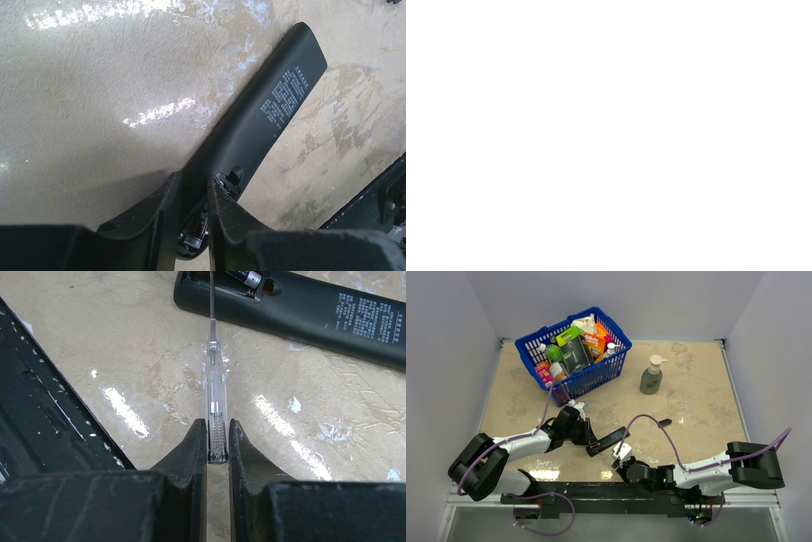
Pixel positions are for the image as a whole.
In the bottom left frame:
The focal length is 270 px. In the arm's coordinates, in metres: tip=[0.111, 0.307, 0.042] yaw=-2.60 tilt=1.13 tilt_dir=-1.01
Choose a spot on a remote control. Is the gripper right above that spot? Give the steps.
Remote control: at (326, 308)
Where the gripper would land: (219, 426)
Gap right in the picture ≈ 0.070 m
Gap up in the picture ≈ 0.080 m
Picture right, in the arm's axes = (cos(yaw), sin(yaw)) = (cos(-2.60), sin(-2.60)) = (-0.857, -0.516)
Picture up, in the arm's axes = (-sin(yaw), cos(yaw)) = (0.516, -0.857)
Move = gap right · picture right + gap up · picture up = 0.070 · (-0.857, -0.516) + 0.080 · (0.516, -0.857) = (-0.019, -0.105) m
New position = tip + move = (0.111, 0.307) + (-0.019, -0.105) = (0.092, 0.202) m
Length of the move = √((-0.019)² + (-0.105)²) = 0.107 m
Lined up (within 0.02 m)? 0.107 ≥ 0.02, so no
